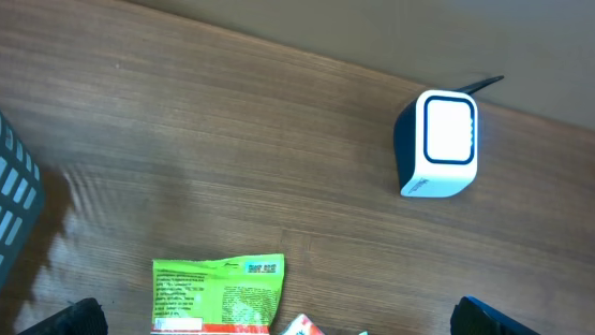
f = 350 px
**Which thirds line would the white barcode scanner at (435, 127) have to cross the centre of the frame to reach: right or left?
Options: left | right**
left

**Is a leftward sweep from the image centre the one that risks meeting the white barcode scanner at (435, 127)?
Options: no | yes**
no

